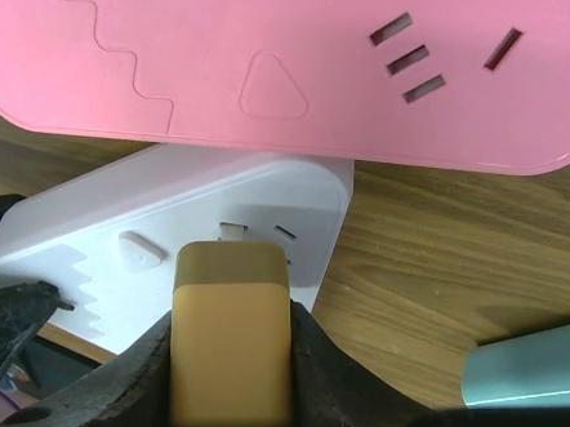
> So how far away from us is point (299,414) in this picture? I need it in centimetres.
10.6 cm from the camera.
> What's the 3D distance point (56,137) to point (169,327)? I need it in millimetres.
109 mm or so.
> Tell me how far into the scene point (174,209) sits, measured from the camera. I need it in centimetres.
Close to 13.9 cm.
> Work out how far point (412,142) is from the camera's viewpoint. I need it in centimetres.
That's 11.4 cm.
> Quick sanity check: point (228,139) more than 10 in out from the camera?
No.
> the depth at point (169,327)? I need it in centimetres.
11.6 cm.
